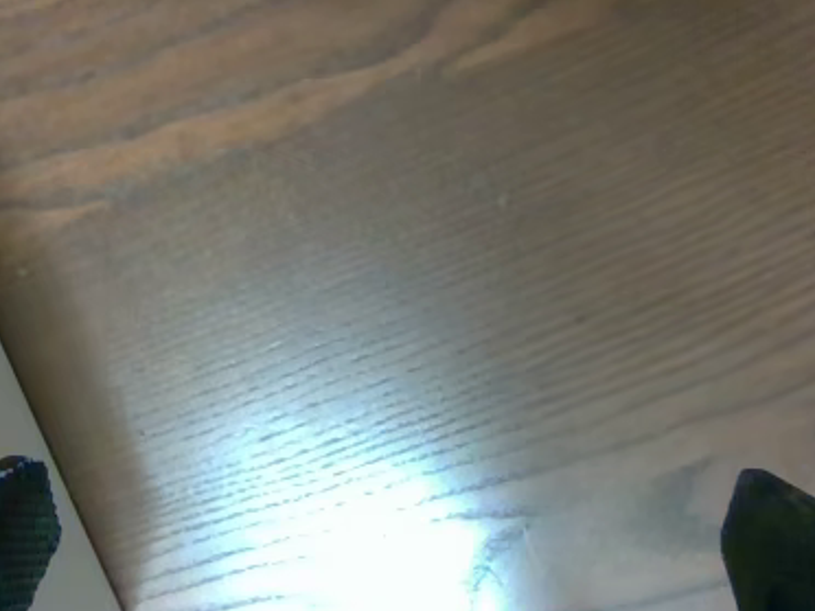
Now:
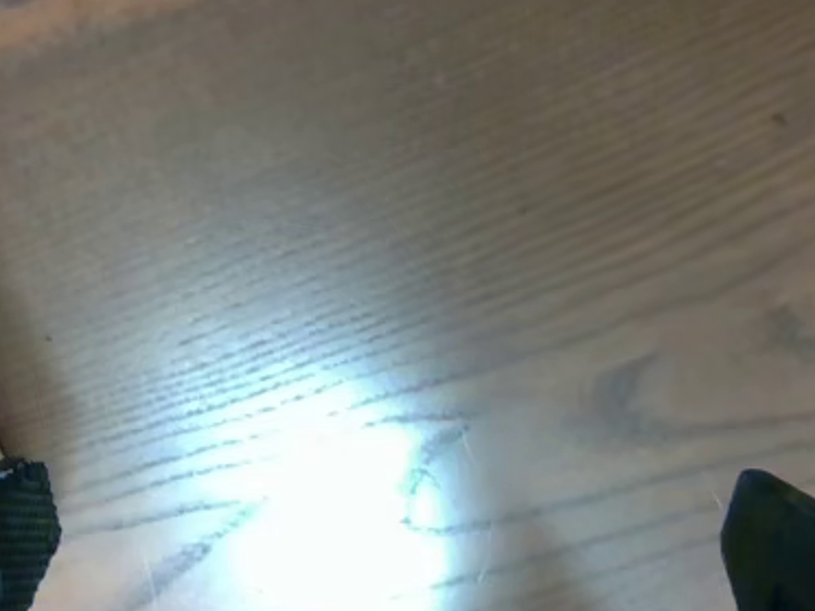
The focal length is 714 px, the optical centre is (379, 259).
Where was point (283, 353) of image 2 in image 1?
[355, 450]
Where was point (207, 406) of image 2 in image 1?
[283, 499]
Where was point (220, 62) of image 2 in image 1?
[305, 187]
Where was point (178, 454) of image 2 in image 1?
[255, 545]
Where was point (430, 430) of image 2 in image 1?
[493, 527]
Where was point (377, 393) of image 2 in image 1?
[443, 490]
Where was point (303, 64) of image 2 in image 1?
[379, 188]
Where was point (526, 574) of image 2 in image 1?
out of view
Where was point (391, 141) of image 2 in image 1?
[457, 256]
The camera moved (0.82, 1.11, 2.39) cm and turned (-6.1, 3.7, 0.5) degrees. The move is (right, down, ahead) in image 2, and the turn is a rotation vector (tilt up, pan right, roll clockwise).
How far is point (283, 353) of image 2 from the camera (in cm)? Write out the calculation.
Same point in image 1: (355, 450)
Lens distortion: small
Without the rotation = (355, 450) rotated by (6.1, -3.7, -0.5) degrees = (311, 371)
Shift in x = 311 − 283 = 28 px
Pixels from centre = 311 − 379 = -68 px
Depth = (focal length × move right − pixels from centre × move ahead) / shift = (714 × 0.82 − (-68) × 2.39) / 28 = (585.48 − (-162.52)) / 28 = 748 / 28 = 26.7 cm
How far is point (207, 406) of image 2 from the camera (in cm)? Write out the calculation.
Same point in image 1: (283, 499)
Lens distortion: small
Without the rotation = (283, 499) rotated by (6.1, -3.7, -0.5) degrees = (241, 420)
Shift in x = 241 − 207 = 34 px
Pixels from centre = 241 − 379 = -138 px
Depth = (focal length × move right − pixels from centre × move ahead) / shift = (714 × 0.82 − (-138) × 2.39) / 34 = (585.48 − (-329.82)) / 34 = 915.3 / 34 = 26.9 cm
